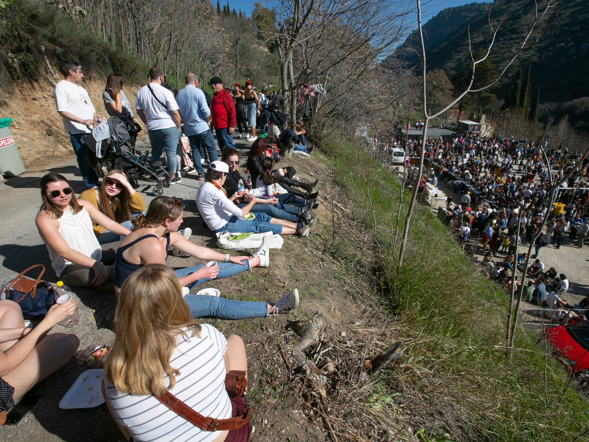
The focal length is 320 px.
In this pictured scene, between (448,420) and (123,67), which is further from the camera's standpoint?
(123,67)

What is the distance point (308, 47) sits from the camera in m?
8.63

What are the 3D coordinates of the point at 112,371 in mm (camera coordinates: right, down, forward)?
(-816, 677, 1469)

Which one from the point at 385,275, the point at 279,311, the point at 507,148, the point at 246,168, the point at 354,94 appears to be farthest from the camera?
the point at 507,148

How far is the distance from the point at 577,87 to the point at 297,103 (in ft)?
231

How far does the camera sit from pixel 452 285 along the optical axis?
3.85m

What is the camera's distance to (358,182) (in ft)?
28.1

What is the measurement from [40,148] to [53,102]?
2.03 meters

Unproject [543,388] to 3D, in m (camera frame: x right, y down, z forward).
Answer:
(2.56, 1.71, 3.20)

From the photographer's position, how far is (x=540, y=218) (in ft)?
48.3

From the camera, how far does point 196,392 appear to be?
1.57 meters

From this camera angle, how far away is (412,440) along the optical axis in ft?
7.50

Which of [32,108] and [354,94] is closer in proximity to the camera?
[32,108]

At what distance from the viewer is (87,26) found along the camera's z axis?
11817 mm

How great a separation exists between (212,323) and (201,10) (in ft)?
71.9

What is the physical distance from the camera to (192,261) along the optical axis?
3860mm

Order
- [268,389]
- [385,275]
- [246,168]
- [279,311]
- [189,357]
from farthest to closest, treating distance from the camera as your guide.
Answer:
[246,168], [385,275], [279,311], [268,389], [189,357]

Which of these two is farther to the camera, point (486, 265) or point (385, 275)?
point (486, 265)

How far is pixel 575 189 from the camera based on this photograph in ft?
61.5

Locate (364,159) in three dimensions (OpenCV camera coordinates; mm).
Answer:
(2264, -1980, 10262)

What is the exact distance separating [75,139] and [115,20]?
12154 mm

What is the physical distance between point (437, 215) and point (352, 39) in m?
9.82

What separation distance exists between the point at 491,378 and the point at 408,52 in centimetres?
899
